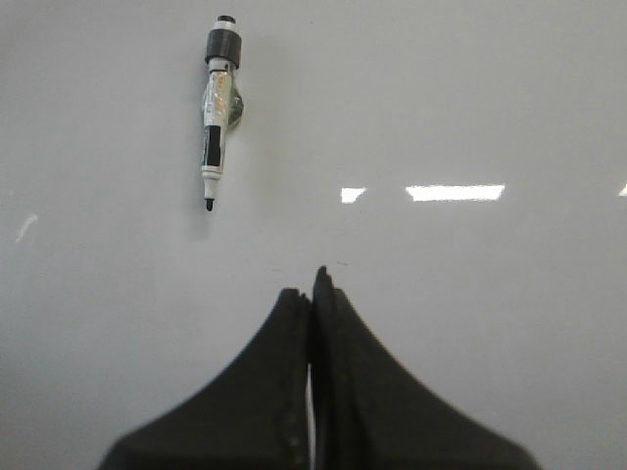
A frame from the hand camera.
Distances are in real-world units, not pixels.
Operator: how far is it pixel 142,170 to pixel 479,373
Robot: 28.6cm.
Operator: What depth would a depth sensor at the camera report for pixel 196,306?
Robot: 35.0cm.
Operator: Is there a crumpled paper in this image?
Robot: Nope.
Operator: How far back from the lens is the marker pen? (Use "absent" if it's out of view.)
Robot: 33.2cm.
